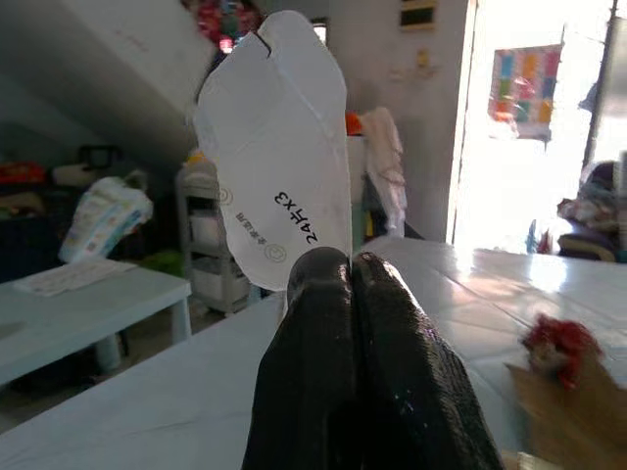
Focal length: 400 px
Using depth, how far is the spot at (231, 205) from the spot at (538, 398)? 26.6 cm
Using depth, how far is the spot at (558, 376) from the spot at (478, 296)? 21.7 cm
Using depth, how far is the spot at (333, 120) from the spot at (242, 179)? 4.0 cm
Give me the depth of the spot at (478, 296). 52.7 cm
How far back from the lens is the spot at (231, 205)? 15.2 cm
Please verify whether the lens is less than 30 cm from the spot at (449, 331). no
